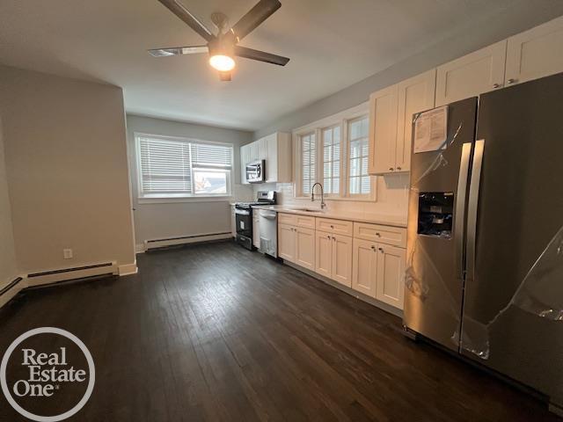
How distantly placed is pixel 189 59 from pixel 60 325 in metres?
2.99

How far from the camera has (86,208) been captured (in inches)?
125

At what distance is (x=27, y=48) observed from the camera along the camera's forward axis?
2.34 meters

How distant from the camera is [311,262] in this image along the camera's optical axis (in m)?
3.15

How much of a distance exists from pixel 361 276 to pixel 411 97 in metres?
1.89

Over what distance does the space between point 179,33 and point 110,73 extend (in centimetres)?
140

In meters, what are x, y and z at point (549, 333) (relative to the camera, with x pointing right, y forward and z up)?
(1.49, 1.26, -0.68)

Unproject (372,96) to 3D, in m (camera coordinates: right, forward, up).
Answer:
(1.04, 2.58, 1.31)

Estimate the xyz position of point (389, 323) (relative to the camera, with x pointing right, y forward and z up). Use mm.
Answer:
(1016, 2131, -1058)

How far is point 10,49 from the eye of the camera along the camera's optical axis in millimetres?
2359

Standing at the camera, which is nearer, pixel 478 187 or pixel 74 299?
pixel 478 187

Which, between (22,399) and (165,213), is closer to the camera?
(22,399)

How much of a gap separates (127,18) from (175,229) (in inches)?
150

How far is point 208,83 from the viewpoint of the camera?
313 centimetres

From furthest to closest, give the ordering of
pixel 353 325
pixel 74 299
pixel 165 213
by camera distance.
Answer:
pixel 165 213 → pixel 74 299 → pixel 353 325

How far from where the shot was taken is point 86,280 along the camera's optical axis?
318 centimetres

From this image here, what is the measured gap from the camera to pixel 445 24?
2035 mm

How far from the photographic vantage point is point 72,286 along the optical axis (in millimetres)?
3047

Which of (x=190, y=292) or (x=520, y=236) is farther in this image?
(x=190, y=292)

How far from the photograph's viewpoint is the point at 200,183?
5340mm

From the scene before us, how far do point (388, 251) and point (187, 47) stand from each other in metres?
2.59

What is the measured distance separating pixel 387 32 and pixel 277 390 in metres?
3.08

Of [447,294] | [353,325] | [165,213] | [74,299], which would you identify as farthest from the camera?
[165,213]
